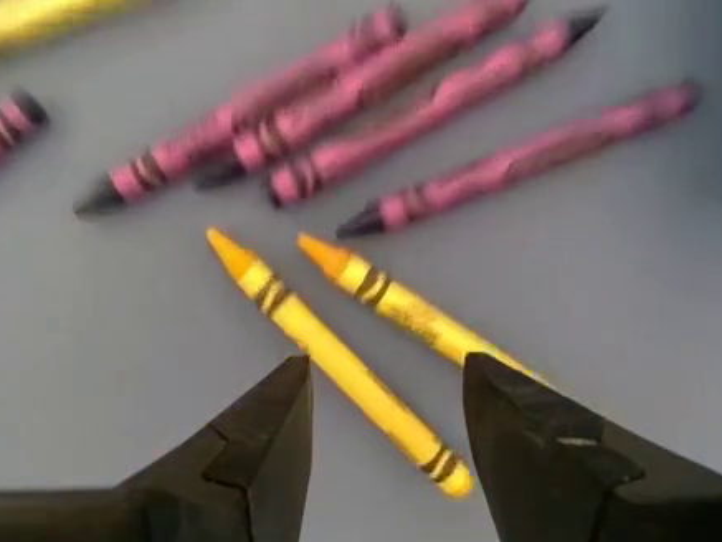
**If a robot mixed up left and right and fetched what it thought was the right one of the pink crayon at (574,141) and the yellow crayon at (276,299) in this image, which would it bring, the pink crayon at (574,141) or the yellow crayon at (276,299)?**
the yellow crayon

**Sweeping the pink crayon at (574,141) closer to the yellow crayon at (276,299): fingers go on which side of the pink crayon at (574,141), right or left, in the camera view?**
right

